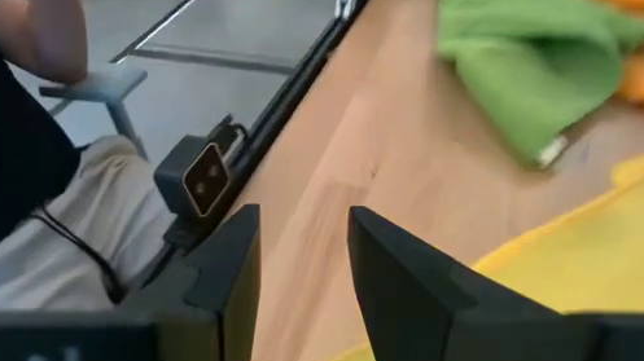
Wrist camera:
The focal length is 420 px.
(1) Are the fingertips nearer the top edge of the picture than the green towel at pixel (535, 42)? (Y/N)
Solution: N.
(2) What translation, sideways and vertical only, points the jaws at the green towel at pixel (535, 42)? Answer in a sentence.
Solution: The gripper is lined up with the green towel at pixel (535, 42) once it moves 215 mm to the right and 22 mm up.
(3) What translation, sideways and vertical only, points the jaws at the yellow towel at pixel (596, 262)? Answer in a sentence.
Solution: The gripper is lined up with the yellow towel at pixel (596, 262) once it moves 177 mm to the right and 89 mm down.
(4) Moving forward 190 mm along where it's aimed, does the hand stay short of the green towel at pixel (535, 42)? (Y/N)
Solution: Y.
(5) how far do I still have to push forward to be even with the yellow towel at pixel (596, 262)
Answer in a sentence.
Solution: Only counting the approach direction, the yellow towel at pixel (596, 262) is forward of the fingertip plane by 113 mm.
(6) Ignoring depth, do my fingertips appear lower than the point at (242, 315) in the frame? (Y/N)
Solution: N.
